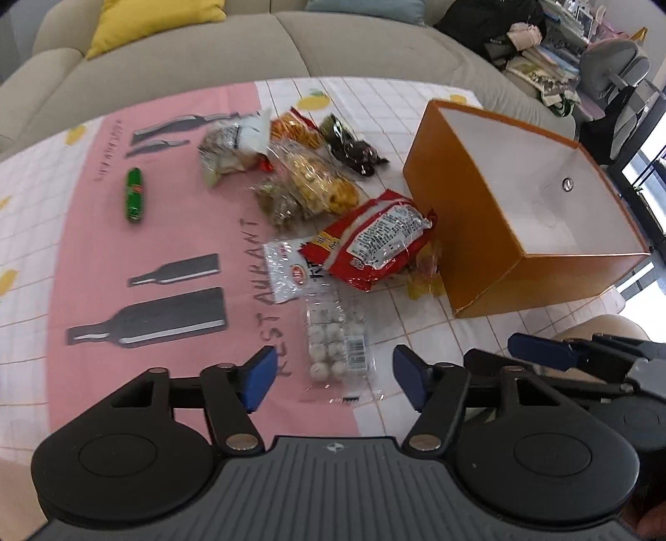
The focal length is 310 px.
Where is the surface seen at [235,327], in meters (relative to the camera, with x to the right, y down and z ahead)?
(-0.087, 0.044, 0.263)

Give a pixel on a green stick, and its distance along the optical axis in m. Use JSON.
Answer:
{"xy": [135, 195], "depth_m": 0.299}

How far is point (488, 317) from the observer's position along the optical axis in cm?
30.5

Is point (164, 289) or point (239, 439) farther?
point (164, 289)

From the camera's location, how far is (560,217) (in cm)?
41.7

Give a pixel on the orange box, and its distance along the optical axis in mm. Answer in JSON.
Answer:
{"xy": [478, 234], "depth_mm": 248}

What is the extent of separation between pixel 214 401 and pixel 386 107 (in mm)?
543

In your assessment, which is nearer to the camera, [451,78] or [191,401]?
[191,401]

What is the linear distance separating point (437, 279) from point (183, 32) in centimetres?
91.6

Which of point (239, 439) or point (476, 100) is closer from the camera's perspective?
point (239, 439)

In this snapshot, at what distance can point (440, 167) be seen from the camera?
0.970ft

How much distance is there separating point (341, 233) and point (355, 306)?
0.068 meters

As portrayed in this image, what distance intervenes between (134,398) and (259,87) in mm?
556

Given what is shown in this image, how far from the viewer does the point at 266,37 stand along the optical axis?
619 millimetres

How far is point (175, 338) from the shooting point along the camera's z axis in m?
0.248

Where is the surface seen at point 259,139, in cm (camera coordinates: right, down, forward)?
(-7.7, -14.5, 29.6)

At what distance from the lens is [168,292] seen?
0.880 feet

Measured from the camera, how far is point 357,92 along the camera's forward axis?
1.647ft

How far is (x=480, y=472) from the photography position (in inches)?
1.81
